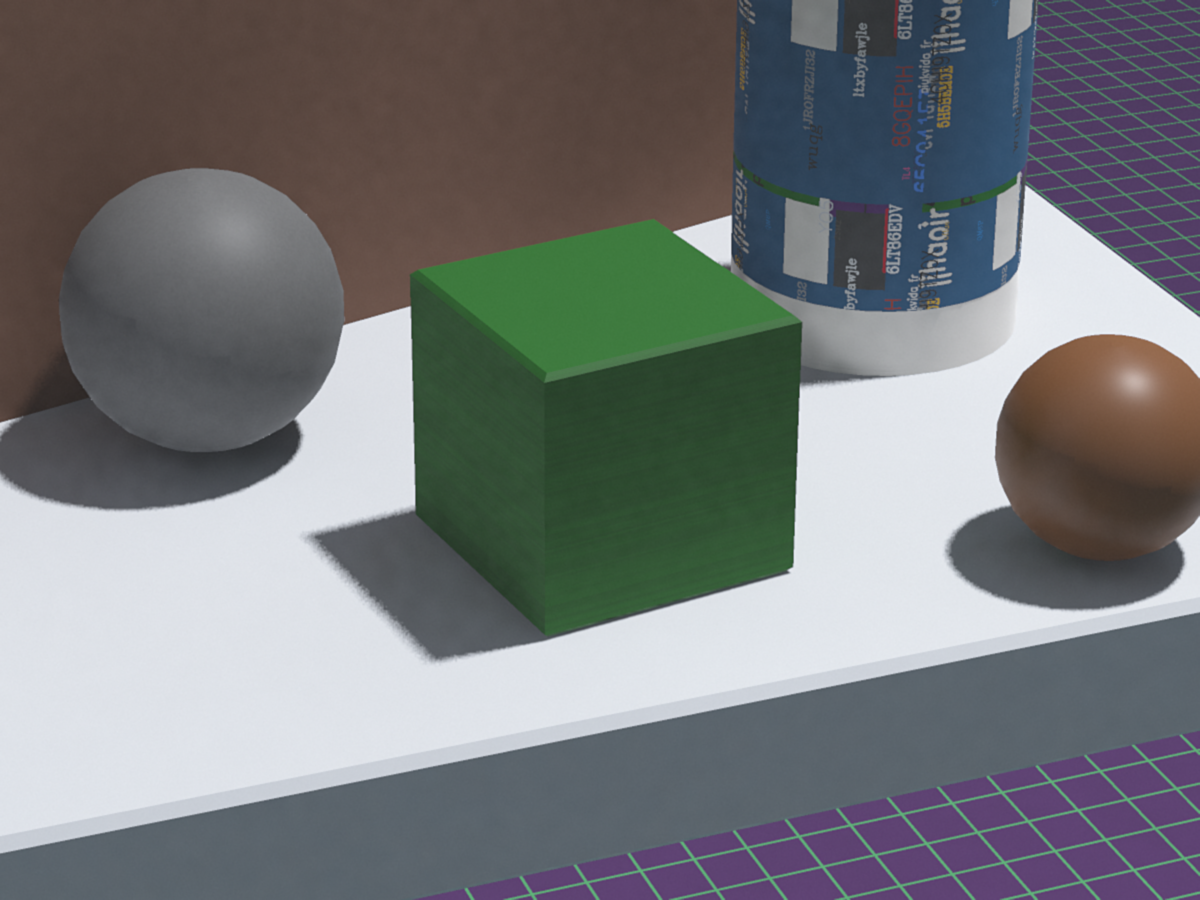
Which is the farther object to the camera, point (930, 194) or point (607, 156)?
point (607, 156)

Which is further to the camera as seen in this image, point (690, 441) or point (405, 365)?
point (405, 365)

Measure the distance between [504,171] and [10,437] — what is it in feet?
0.427

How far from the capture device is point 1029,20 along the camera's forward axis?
0.673 m

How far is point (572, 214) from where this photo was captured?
739 mm

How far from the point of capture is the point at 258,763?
55.3cm

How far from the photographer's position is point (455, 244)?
0.722 metres

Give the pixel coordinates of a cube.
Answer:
(605,423)

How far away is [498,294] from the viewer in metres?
0.597

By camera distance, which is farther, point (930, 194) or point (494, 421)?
point (930, 194)

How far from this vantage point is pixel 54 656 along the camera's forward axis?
0.585 meters

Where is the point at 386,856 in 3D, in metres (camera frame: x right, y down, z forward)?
(-0.037, 0.070, 0.561)

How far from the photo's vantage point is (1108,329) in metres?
0.712

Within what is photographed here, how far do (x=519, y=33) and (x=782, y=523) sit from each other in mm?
156

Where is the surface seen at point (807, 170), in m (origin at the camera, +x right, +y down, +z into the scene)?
(0.043, -0.058, 0.675)

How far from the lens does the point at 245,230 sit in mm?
629

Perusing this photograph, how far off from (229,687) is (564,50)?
0.203 meters

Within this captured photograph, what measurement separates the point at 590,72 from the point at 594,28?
10 mm
